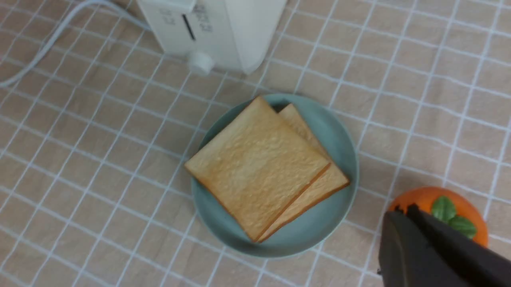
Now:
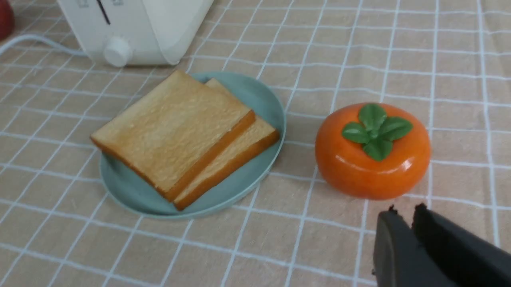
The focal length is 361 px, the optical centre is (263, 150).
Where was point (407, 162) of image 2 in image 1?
hidden
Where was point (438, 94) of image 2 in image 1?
[506, 157]
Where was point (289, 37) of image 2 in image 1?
[369, 48]
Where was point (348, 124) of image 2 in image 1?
hidden
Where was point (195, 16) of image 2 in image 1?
[275, 19]
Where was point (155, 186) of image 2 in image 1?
[244, 231]
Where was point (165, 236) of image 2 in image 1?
[248, 263]
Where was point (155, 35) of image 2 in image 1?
[239, 58]
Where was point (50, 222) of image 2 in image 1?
[152, 229]
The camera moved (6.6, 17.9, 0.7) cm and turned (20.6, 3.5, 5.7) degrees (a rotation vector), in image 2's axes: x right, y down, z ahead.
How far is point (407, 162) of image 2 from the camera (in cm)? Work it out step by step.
In image 1: hidden, so can't triangulate
Depth ≈ 26.5 cm
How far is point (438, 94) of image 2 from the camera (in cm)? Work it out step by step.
In image 1: (506, 157)
Lens distortion: small
Corrected for the turn = (506, 157) rotated by (-20.6, -3.5, -5.7) degrees = (495, 266)
Shift in y = 266 - 94 = 172 px
Pixels from centre = 266 - 150 = 116 px
Depth = (focal length · move down - pixels from centre · move ahead) / shift = (361 · 17.9 - 116 · 0.7) / 172 = (6461.9 - 81.2) / 172 = 6380.7 / 172 = 37.1 cm
